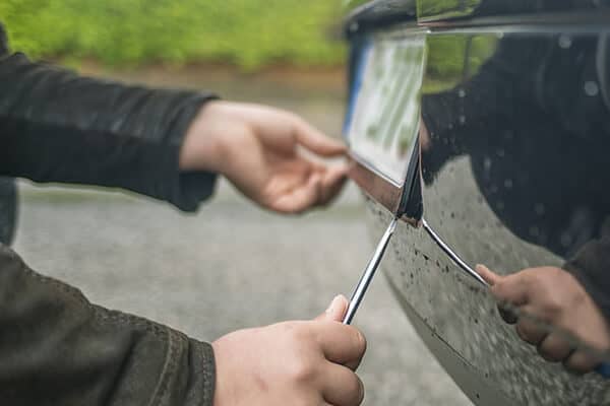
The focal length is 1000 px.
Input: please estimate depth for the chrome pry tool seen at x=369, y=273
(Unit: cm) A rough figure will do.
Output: 81 centimetres
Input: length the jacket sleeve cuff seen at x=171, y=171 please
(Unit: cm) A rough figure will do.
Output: 14 centimetres
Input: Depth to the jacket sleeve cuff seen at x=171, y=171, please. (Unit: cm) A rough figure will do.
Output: 121 centimetres
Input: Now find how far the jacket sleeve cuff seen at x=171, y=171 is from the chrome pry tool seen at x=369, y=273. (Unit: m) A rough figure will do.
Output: 0.46 metres
